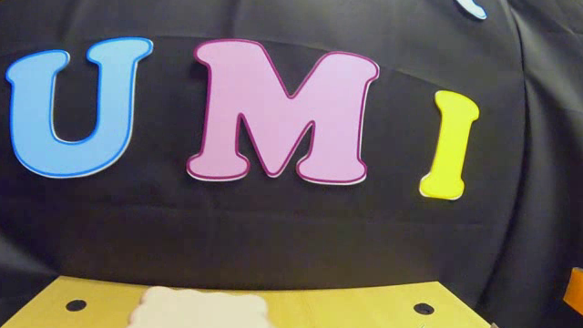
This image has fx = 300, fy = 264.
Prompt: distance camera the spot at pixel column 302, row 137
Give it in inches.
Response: Close to 22 inches.

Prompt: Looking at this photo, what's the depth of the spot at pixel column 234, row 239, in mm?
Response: Close to 582 millimetres.

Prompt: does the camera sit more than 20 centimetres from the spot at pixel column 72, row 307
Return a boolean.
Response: True

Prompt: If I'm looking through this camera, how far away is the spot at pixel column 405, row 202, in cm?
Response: It's about 63 centimetres away.

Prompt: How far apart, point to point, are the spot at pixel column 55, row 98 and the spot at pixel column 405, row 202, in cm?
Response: Roughly 81 centimetres in a straight line.

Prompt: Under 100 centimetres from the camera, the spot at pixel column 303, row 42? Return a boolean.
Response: True

